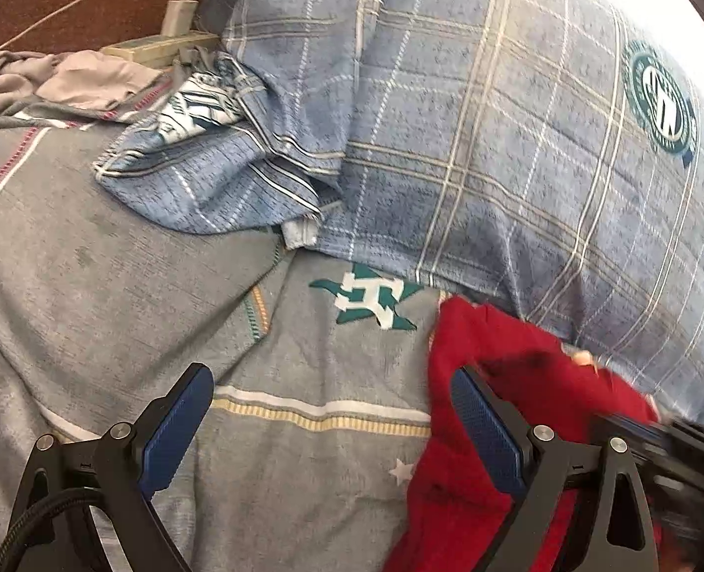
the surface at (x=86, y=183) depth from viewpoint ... 129 millimeters
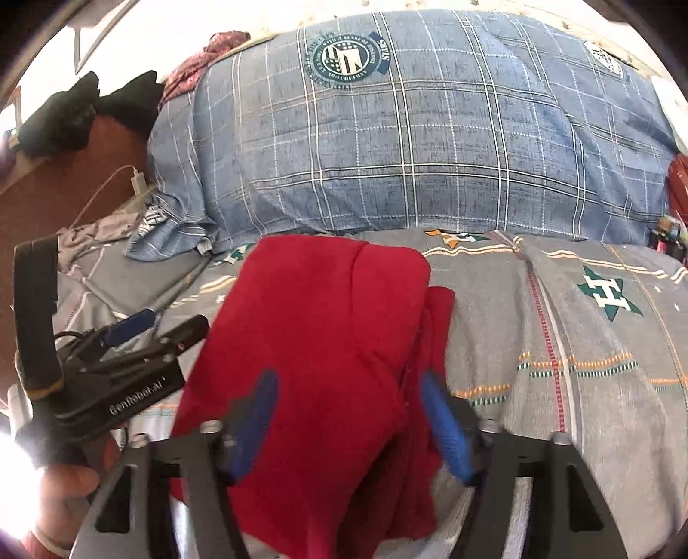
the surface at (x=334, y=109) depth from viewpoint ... 360 millimeters
